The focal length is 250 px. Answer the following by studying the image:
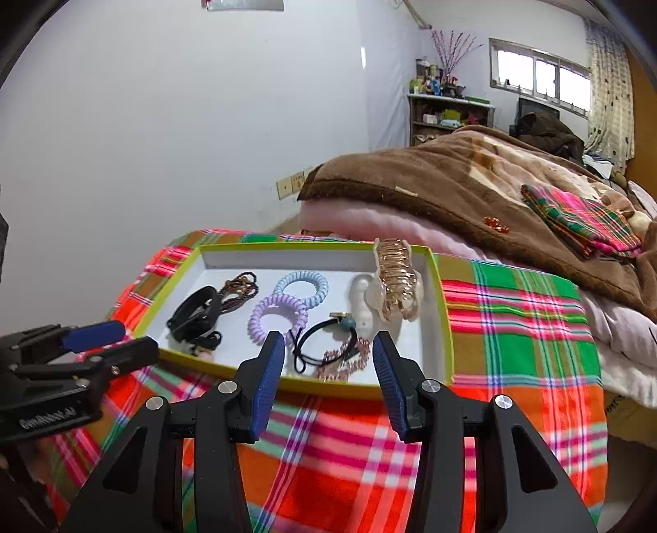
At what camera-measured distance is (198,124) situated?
2.312 ft

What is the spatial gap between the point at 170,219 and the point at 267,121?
57.6cm

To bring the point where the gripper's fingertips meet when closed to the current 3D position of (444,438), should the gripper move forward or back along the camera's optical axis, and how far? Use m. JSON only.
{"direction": "back", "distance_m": 0.077}

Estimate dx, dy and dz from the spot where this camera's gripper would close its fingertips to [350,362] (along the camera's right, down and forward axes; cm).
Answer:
(1.8, 3.2, 6.1)

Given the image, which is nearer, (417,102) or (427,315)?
(427,315)

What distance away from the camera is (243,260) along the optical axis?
0.967 feet

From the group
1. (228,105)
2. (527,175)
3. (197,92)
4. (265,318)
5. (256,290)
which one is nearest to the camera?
(265,318)

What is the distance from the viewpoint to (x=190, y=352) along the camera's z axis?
0.20 m

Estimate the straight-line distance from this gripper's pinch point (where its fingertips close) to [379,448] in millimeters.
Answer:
87

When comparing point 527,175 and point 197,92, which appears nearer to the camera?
point 527,175

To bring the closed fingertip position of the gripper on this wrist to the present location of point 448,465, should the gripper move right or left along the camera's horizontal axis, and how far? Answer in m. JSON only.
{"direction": "right", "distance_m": 0.029}

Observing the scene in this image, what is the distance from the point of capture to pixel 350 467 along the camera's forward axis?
130 mm

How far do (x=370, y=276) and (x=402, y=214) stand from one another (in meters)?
0.17

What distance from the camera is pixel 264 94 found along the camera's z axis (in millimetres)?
840

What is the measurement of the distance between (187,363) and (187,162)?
832 mm

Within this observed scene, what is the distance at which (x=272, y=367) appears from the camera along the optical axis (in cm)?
9.4

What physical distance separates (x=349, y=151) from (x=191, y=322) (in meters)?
1.47

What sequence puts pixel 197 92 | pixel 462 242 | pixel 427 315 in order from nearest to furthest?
pixel 427 315 → pixel 462 242 → pixel 197 92

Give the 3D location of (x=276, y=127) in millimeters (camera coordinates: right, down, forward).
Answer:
(-225, -654, 968)

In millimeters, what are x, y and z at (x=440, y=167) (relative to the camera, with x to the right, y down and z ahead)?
(252, -237, 482)

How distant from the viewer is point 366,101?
1.33 meters

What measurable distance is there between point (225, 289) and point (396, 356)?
211 mm

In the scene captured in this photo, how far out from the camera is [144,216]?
0.69 metres

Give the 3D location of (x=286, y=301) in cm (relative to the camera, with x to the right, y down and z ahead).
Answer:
(-3.8, 2.4, 23.2)

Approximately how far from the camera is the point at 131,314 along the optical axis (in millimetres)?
248

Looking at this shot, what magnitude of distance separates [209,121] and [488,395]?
103.9 cm

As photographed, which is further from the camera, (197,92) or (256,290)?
(197,92)
